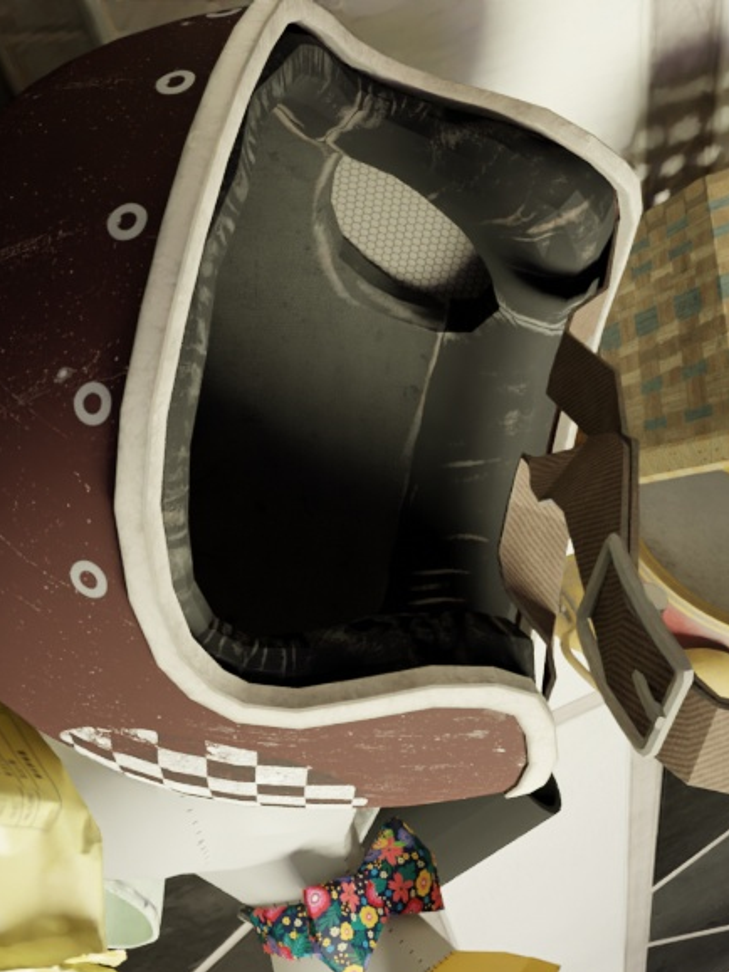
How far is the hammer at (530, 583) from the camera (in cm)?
71.6
